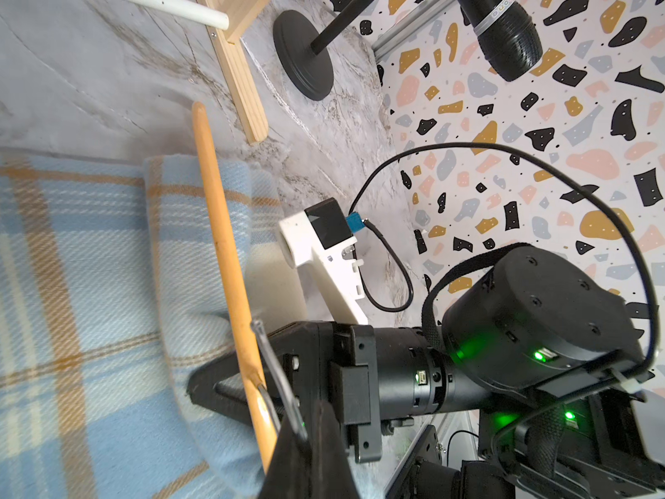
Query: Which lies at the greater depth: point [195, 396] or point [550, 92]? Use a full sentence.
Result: Of the two, point [195, 396] and point [550, 92], the farther is point [550, 92].
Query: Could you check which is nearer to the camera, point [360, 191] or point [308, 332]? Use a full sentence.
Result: Comparing point [360, 191] with point [308, 332], the nearer to the camera is point [308, 332].
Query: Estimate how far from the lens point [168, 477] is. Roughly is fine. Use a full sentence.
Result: Judging by eye, point [168, 477] is 170 mm from the camera.
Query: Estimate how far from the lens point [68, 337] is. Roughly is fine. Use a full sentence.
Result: The depth of point [68, 337] is 144 mm.
